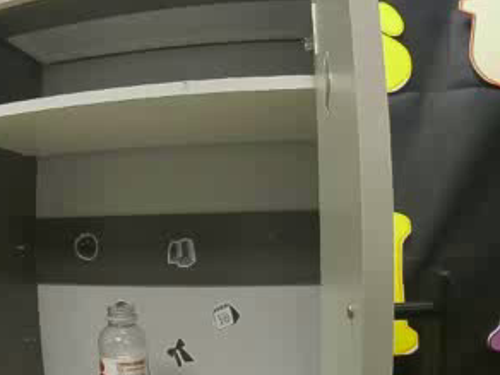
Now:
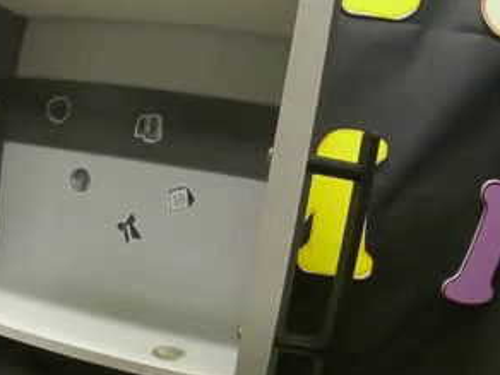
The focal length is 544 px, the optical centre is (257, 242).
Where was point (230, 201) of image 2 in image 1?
[275, 311]
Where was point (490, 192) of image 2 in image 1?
out of view
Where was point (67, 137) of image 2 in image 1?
[100, 273]
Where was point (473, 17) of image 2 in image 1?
[464, 71]
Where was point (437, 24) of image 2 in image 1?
[432, 87]
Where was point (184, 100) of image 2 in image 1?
[210, 219]
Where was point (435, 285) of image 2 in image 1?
[481, 339]
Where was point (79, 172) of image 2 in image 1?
[119, 305]
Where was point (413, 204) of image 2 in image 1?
[445, 269]
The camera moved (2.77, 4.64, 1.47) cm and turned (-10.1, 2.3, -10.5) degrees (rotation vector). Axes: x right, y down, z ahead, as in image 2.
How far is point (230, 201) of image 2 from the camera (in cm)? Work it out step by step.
Same point in image 1: (275, 311)
Lens distortion: too large to triangulate
Depth ≈ 79.9 cm
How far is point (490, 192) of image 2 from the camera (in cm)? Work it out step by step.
Same point in image 1: out of view, so can't triangulate
Depth ≈ 104.5 cm
